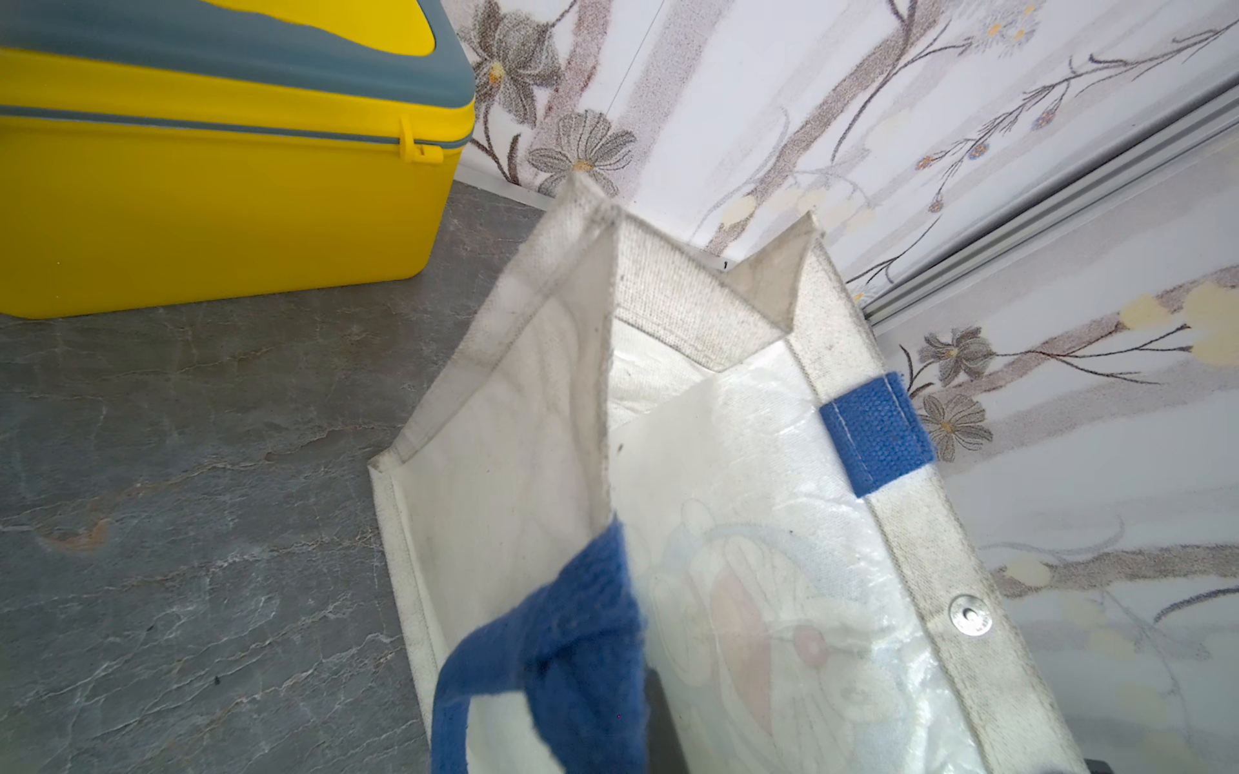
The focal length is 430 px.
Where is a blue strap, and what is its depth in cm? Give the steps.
Position in the image: (871, 420)
Endpoints: (855, 389), (897, 477)
Apparent size = sqrt((897 - 855)^2 + (477 - 389)^2) = 98 px
True size: about 3.6 cm
Distance = focal length * true size / apparent size = 430 * 3.6 / 98 = 15.8 cm
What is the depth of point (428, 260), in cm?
28.2
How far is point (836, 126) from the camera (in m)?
0.45
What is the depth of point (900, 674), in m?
0.17
